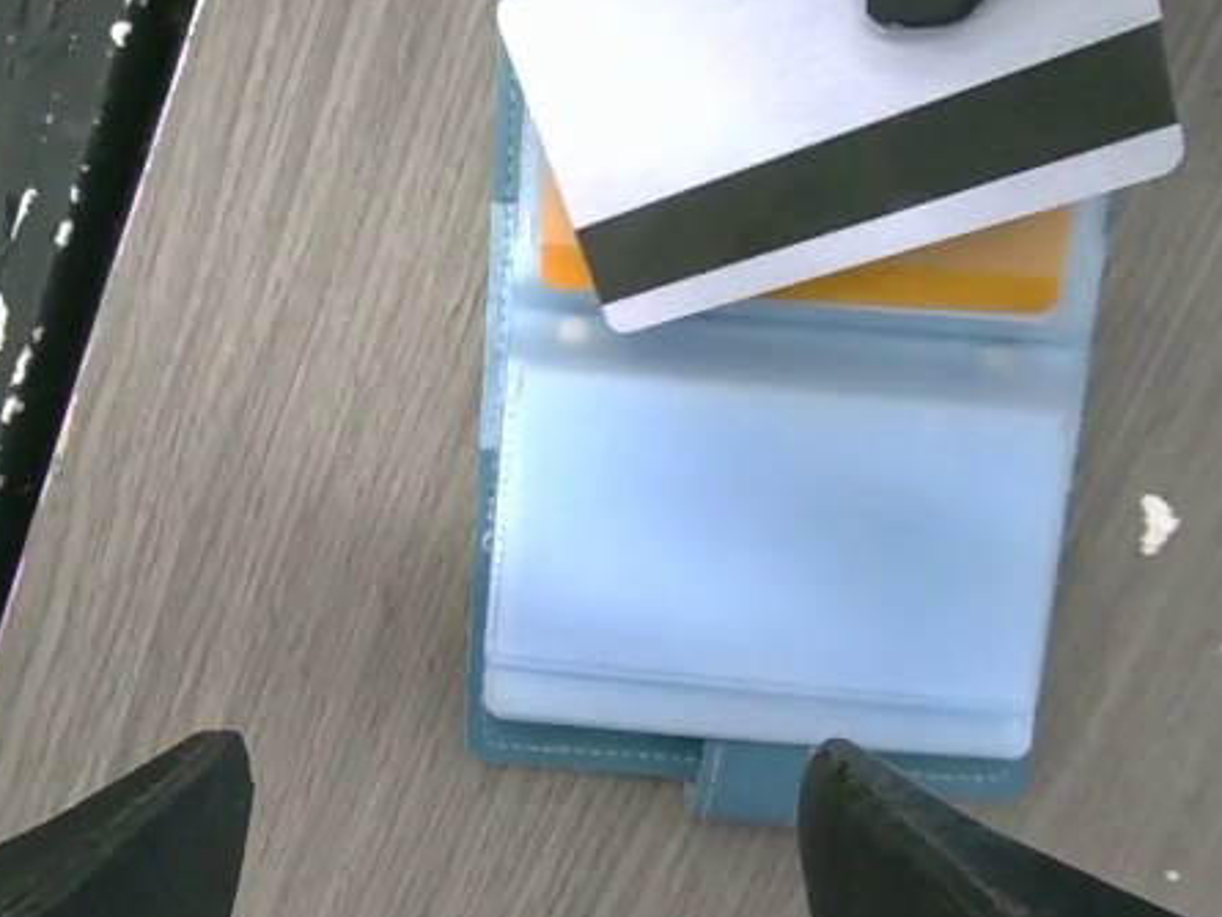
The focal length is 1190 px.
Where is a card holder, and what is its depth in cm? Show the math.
Position in the image: (773, 470)
Edge pixels: (482, 426), (1066, 510)
Size in the image = √((1066 − 482)² + (510 − 426)²) = 590 px
Real size ≈ 9.9 cm
Depth = focal length × real size / size in the image = 1190 × 9.9 / 590 = 20.0 cm
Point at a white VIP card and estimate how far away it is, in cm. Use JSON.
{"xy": [781, 141], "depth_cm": 17.1}
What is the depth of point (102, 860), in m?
0.10
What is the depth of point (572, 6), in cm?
16.8
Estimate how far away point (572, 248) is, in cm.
19.3
